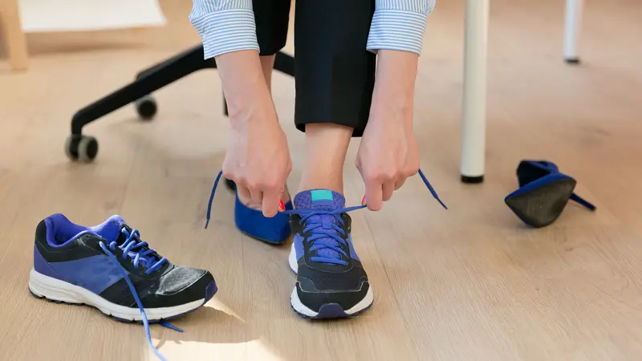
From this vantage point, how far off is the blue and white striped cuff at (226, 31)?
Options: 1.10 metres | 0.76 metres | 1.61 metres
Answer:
1.61 metres
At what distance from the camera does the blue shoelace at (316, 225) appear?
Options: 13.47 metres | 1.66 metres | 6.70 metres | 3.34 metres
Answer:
1.66 metres
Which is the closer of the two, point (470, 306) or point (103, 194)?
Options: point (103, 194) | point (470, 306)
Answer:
point (470, 306)
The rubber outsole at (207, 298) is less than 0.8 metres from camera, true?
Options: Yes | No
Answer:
No
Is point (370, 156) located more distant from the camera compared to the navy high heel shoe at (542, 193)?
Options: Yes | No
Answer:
No
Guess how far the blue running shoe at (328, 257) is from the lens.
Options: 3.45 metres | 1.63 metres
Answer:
1.63 metres
